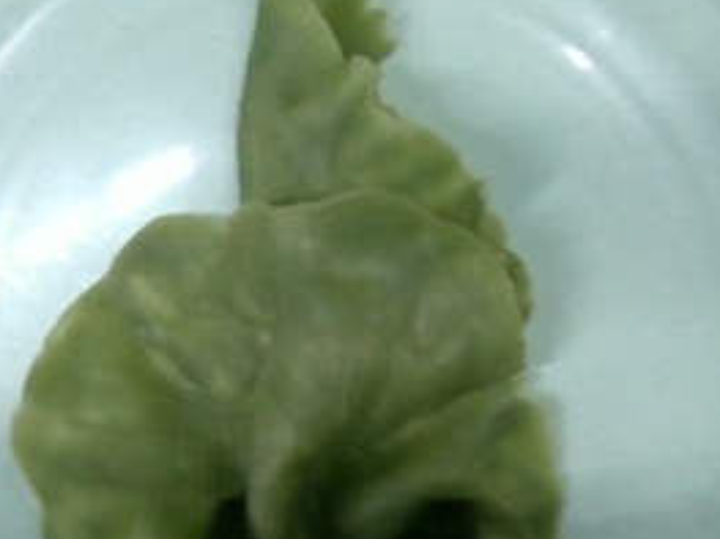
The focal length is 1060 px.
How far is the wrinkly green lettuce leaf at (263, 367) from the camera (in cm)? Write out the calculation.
True size ≈ 7.1 cm
Opposite edges: (103, 278), (557, 531)
Apparent size = sqrt((557 - 103)^2 + (531 - 278)^2) = 520 px
Depth = focal length * true size / apparent size = 1060 * 7.1 / 520 = 14.5 cm
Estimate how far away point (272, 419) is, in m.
0.132
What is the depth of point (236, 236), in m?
0.141
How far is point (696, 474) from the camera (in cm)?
15.1
